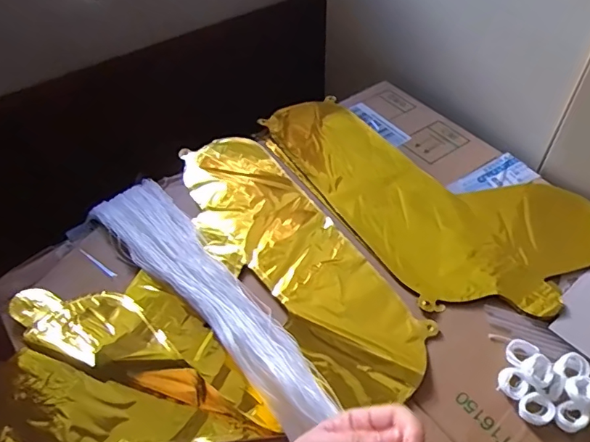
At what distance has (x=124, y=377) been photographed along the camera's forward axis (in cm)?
44.2

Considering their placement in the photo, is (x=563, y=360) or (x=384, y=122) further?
(x=384, y=122)

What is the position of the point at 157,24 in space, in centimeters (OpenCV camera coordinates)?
(-25.6, -36.8, 93.8)

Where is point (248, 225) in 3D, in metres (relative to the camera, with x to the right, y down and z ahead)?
(-0.050, 0.005, 0.544)

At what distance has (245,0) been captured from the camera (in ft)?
3.411

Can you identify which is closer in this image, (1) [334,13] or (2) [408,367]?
(2) [408,367]

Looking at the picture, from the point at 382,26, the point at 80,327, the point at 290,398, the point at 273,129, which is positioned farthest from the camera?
the point at 382,26

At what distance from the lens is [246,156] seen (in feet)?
2.017

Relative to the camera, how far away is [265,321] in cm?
44.2

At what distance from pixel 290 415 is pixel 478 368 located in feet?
0.564

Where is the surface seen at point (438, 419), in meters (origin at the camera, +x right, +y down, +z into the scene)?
(0.118, 0.162, 0.407)

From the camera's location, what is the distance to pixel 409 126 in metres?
0.668

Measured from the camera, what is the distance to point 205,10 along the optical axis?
99.6cm

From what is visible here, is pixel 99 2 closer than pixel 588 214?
No

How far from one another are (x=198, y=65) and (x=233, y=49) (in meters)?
0.085

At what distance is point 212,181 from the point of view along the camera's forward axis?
590 millimetres

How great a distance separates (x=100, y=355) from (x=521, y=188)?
492mm

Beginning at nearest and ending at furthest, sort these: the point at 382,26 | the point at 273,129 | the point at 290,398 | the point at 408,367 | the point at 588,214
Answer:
the point at 290,398 → the point at 408,367 → the point at 588,214 → the point at 273,129 → the point at 382,26

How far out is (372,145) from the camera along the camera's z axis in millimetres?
628

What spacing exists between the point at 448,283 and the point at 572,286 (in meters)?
0.124

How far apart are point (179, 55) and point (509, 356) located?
759mm

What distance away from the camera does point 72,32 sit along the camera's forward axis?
0.785 m

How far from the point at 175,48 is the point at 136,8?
90mm
